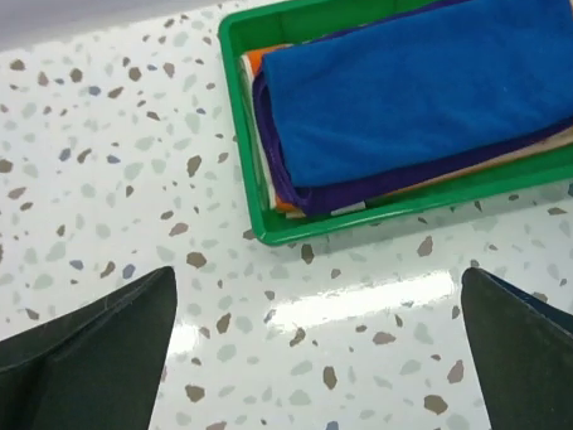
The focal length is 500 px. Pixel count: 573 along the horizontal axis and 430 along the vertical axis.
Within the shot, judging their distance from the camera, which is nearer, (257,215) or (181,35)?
(257,215)

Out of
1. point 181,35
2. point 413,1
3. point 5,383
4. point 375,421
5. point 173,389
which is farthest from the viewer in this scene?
point 181,35

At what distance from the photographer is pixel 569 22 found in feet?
1.504

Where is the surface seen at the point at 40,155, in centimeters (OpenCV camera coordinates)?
(-27.2, -6.6, 56.8)

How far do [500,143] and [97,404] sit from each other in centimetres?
43.9

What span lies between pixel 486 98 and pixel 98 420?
44.3 cm

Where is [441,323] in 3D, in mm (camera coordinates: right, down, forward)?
(146, 102, 455)

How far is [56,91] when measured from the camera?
590mm

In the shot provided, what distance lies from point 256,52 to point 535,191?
1.035ft

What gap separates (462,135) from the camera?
442 millimetres

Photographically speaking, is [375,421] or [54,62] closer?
[375,421]

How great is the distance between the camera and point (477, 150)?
453 mm

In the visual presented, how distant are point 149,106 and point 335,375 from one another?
0.352 metres

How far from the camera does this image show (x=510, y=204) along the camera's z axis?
47.5 cm

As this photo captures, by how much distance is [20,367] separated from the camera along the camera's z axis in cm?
7.8

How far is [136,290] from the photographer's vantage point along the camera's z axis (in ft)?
0.407

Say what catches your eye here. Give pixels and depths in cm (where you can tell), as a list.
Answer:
- orange-and-white towel (255,61): 50.6 cm
- blue towel (432,81): 46.6 cm
- green tray (447,191)
- purple towel (310,201): 44.7 cm

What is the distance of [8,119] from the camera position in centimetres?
58.9
